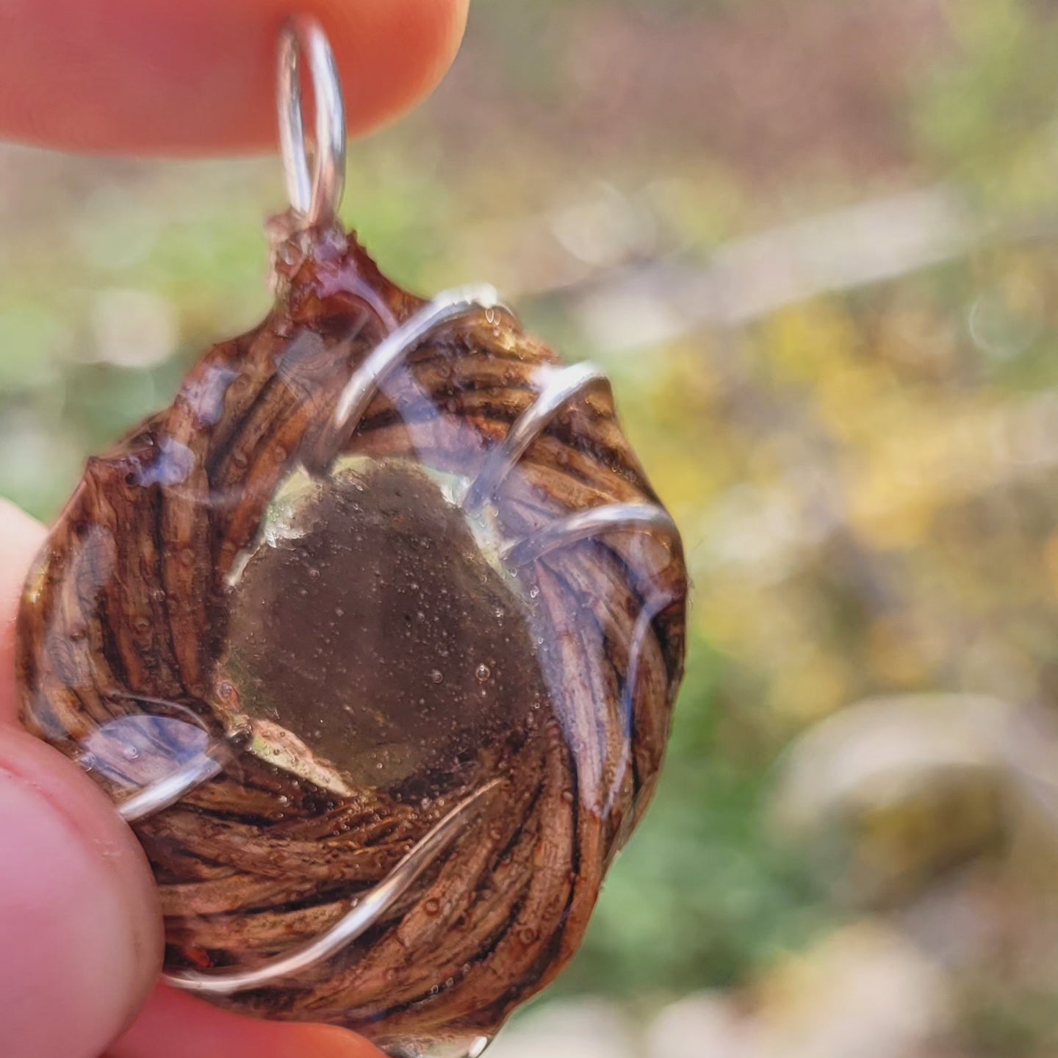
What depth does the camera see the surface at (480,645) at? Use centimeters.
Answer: Around 6.3 centimeters
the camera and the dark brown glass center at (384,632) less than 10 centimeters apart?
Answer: Yes
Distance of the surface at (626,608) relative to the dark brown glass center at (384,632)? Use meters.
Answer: Around 0.009 meters
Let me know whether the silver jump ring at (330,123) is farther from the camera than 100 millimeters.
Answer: No
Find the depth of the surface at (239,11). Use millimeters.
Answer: Around 75 millimeters
